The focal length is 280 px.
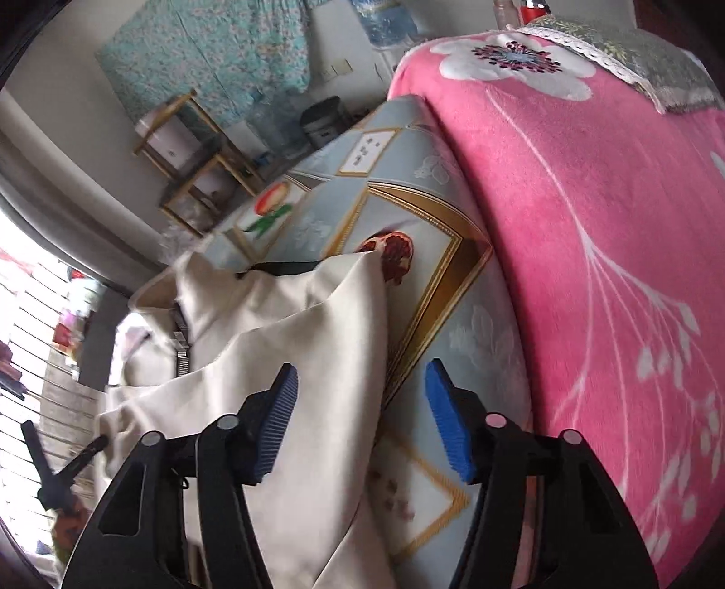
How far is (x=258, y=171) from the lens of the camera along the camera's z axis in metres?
1.517

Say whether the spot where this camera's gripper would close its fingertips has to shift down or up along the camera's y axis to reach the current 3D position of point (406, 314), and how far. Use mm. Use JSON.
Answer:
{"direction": "up", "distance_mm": 28}

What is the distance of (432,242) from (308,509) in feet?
0.607

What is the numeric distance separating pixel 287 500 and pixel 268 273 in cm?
19.9

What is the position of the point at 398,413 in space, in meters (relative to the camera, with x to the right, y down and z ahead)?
(0.021, 0.061, 0.141)

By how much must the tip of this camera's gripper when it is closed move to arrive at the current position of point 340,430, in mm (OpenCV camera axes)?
(-12, 36, 13)

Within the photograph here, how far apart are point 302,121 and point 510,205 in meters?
1.408

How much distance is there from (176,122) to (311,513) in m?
1.862

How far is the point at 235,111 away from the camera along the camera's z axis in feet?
4.190

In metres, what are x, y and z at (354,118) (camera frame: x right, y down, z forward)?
(-0.031, -1.051, 1.367)

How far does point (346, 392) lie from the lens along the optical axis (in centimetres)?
14.8

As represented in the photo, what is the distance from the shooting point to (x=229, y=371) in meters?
0.191

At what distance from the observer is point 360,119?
4.391 ft

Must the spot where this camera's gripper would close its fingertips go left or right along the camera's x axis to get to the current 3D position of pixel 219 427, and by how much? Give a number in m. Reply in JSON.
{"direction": "left", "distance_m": 0.043}

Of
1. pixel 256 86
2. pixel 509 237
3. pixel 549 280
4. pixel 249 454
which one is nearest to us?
pixel 249 454

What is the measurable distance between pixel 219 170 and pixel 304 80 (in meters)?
0.756

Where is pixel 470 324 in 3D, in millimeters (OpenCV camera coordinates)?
(60, 13, 142)

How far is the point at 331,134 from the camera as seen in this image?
1193 mm

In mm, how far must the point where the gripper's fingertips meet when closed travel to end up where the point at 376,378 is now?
19

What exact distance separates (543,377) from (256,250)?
29.9 centimetres

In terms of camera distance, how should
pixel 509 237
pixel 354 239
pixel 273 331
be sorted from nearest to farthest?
pixel 509 237 → pixel 273 331 → pixel 354 239

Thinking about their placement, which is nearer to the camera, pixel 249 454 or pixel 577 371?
pixel 249 454

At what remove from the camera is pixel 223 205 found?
152.5cm

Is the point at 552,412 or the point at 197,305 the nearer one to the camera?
the point at 552,412

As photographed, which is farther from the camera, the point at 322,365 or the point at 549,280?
the point at 322,365

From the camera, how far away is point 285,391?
9.8 cm

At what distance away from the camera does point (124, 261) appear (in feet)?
3.953
